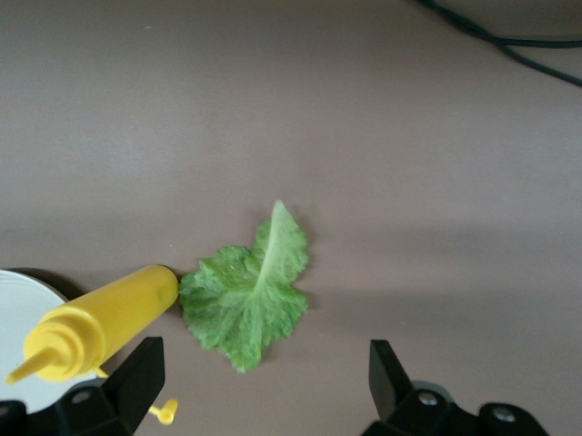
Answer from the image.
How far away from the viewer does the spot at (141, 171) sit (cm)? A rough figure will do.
35cm or so.
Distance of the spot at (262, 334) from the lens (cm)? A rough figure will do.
About 35cm.
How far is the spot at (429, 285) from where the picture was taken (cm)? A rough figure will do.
That's 35cm.
